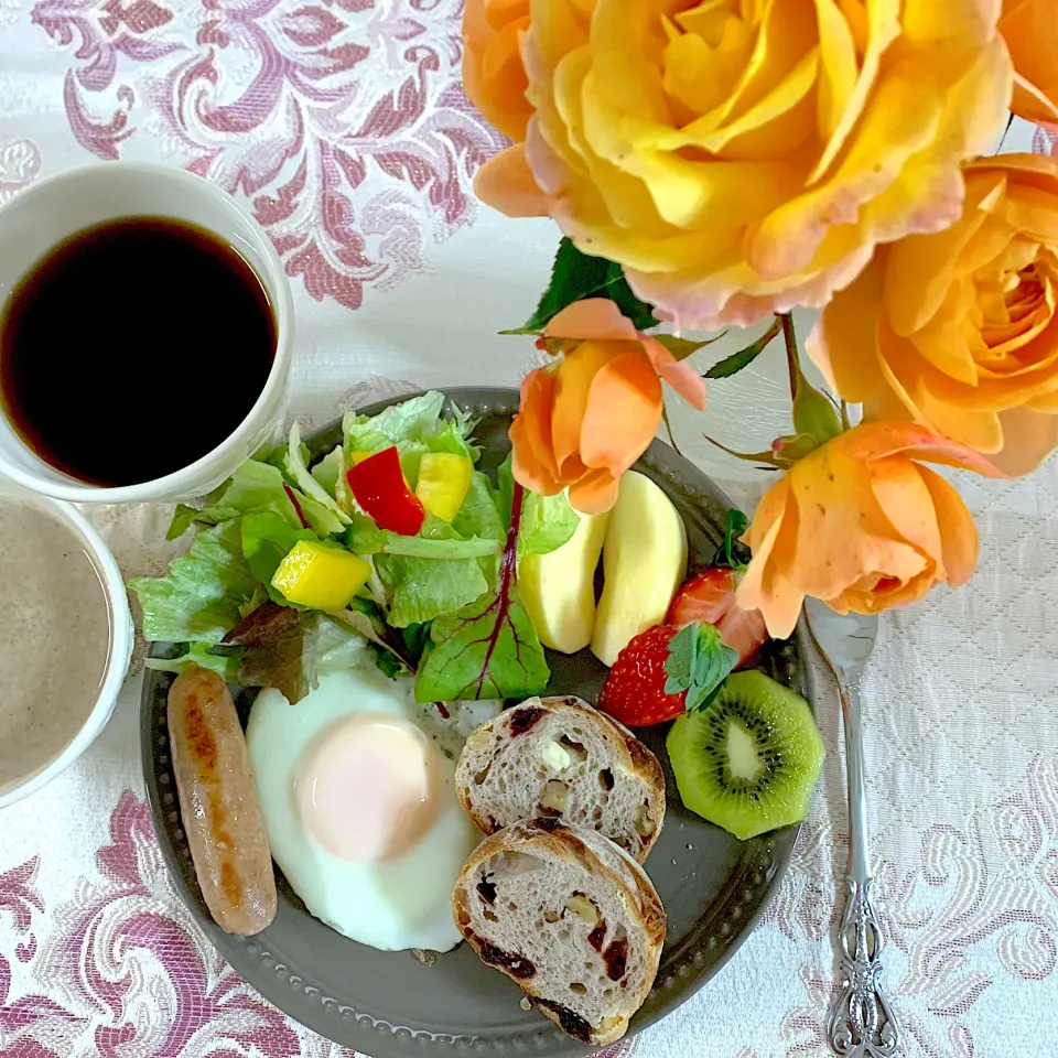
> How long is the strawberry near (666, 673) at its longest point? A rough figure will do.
About 5 cm.
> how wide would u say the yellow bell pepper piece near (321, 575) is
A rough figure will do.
About 2 cm.
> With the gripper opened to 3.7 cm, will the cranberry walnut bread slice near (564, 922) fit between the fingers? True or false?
False.
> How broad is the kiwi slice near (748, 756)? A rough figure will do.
About 5 cm.
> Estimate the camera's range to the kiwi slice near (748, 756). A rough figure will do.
About 50 cm.
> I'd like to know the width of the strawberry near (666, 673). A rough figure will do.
About 3 cm.
